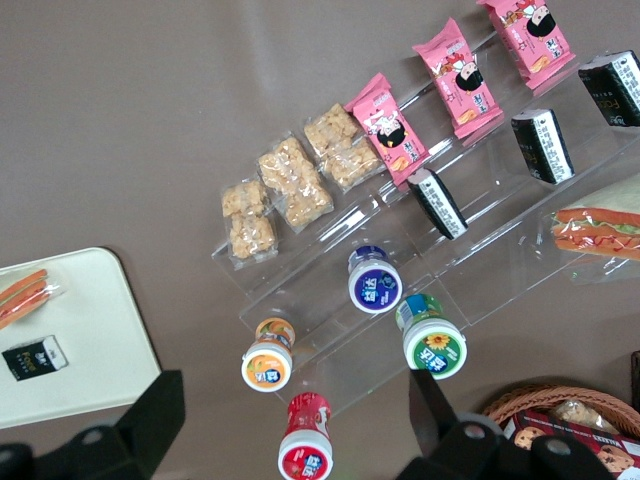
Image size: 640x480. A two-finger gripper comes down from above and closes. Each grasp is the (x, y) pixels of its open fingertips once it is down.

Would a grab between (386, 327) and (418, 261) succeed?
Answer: No

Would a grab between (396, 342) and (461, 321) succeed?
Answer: Yes

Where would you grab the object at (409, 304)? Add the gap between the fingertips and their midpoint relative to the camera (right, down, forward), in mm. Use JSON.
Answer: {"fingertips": [[394, 349], [465, 317]], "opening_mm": 74, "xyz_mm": [102, 90, 373]}

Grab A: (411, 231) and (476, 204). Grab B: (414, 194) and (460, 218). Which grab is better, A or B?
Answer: A

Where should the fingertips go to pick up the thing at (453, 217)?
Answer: [[414, 215], [454, 188]]

